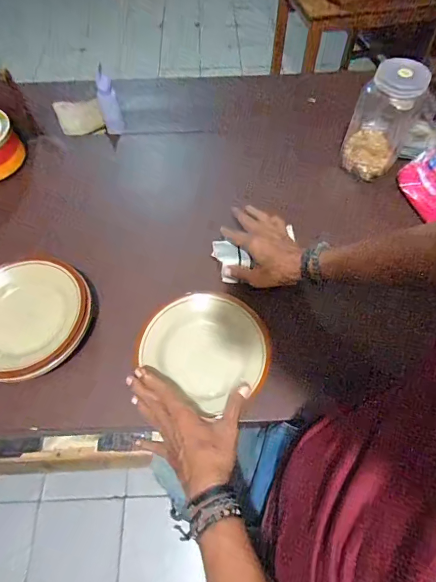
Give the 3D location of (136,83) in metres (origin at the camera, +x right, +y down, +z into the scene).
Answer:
(-0.225, -0.572, 0.983)

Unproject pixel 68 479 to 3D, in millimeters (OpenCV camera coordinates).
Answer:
(-501, 629, 1191)

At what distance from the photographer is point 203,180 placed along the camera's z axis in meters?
0.98

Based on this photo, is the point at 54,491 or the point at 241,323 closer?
the point at 241,323

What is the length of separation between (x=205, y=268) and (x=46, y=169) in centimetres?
49.3

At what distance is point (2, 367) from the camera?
1.758 ft

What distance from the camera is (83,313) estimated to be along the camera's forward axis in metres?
0.60

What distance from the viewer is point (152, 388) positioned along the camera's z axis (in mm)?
495

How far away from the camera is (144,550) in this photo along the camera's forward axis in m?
1.20

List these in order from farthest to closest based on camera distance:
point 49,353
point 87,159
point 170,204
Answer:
point 170,204
point 87,159
point 49,353

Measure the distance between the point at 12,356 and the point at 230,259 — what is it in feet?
1.24

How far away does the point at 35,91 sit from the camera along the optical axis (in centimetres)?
100.1

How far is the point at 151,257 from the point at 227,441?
2.286 feet

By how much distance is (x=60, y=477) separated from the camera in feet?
3.88

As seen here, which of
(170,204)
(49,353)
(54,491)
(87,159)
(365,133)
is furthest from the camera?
(54,491)

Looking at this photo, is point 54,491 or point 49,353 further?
point 54,491

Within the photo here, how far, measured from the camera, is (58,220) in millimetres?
910

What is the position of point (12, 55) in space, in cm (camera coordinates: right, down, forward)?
(-52.7, -60.3, 91.4)

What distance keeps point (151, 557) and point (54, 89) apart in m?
1.49

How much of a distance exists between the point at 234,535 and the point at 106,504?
1.29 metres

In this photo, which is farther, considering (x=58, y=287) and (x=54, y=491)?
(x=54, y=491)

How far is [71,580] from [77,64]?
1606mm

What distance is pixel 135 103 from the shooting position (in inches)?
38.10
